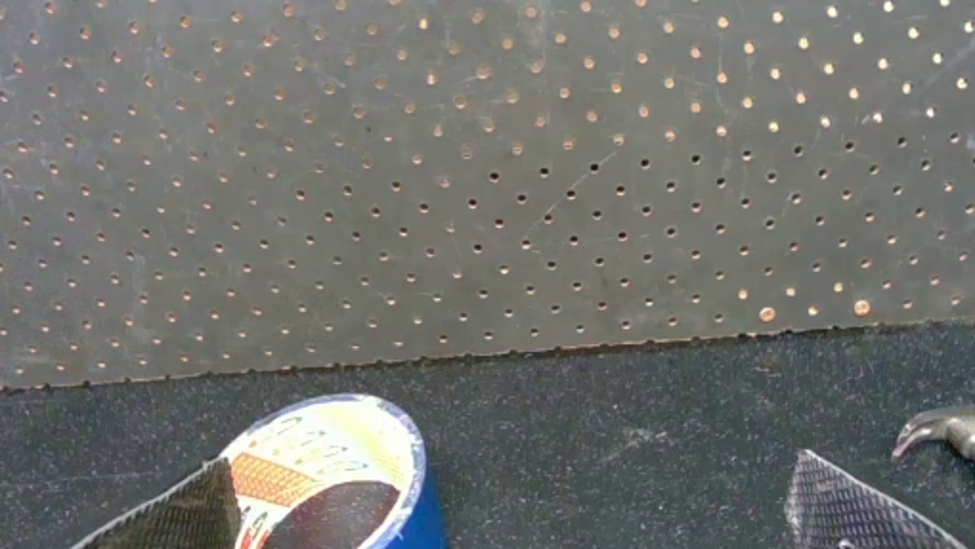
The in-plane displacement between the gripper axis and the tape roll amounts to 4.7 cm to the left and 10.1 cm down.
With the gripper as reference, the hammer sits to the right.
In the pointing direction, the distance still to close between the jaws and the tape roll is 6.5 cm.
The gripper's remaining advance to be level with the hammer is 13.1 cm.
